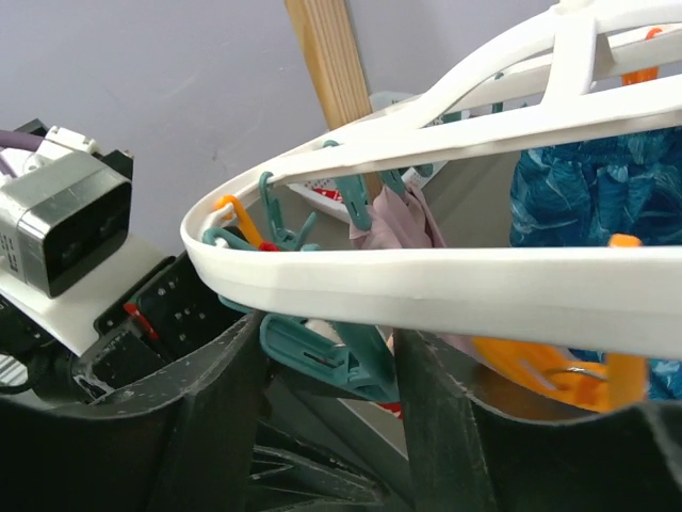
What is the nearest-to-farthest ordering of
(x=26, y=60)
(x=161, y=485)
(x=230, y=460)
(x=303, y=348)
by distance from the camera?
(x=161, y=485), (x=230, y=460), (x=303, y=348), (x=26, y=60)

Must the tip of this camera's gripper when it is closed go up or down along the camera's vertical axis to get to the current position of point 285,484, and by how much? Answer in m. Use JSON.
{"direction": "down", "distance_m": 0.075}

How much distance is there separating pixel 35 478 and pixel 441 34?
1034mm

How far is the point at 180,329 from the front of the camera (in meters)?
0.186

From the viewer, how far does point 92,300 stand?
0.576ft

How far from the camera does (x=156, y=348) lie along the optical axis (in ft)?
0.579

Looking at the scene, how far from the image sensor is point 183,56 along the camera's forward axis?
82.4cm

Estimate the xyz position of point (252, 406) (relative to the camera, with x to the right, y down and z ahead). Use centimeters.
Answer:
(-2.3, 3.9, 10.9)

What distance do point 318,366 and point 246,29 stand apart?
36.56 inches

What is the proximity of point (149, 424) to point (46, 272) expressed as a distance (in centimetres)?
12.9

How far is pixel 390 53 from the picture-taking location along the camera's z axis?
1.012m

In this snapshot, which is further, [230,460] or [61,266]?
[61,266]

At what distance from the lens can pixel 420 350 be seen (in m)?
0.108

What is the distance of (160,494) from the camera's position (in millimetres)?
61

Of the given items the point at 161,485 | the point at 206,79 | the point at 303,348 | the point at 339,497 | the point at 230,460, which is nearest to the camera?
the point at 161,485

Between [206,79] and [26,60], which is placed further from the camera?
[206,79]

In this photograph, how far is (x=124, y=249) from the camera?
0.191m

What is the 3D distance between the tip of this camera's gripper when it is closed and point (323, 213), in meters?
0.752

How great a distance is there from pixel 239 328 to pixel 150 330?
0.244 ft

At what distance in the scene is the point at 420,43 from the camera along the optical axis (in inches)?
37.30

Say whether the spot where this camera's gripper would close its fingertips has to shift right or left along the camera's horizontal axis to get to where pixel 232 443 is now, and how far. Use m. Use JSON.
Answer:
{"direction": "left", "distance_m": 0.020}

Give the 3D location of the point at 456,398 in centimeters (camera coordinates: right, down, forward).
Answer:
(2.3, 2.7, 8.2)

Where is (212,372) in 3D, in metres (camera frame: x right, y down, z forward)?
(-0.028, 0.025, 0.092)

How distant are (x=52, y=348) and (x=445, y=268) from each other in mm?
215

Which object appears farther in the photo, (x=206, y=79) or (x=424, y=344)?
(x=206, y=79)

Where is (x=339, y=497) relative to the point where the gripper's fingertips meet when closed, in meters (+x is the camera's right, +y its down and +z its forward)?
(0.003, 0.078, 0.022)

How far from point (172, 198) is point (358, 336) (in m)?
0.896
